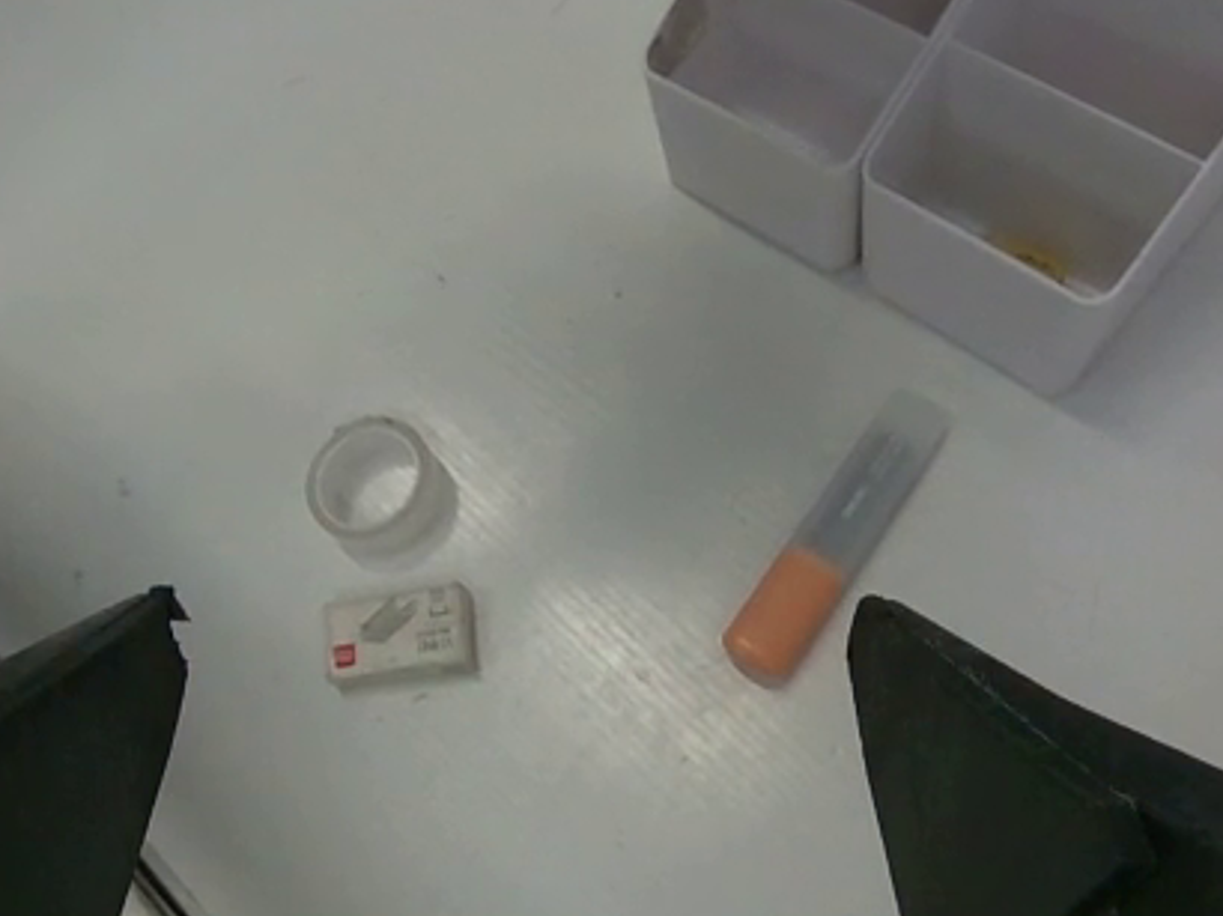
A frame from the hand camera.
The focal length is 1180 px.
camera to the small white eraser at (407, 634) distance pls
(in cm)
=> approx. 42.8 centimeters
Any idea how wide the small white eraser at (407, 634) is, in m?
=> approx. 0.031 meters
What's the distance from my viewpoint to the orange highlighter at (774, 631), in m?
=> approx. 0.401 meters
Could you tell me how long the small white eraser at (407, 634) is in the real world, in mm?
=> approx. 55 millimeters
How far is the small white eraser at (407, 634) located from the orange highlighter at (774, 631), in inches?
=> approx. 5.2 inches
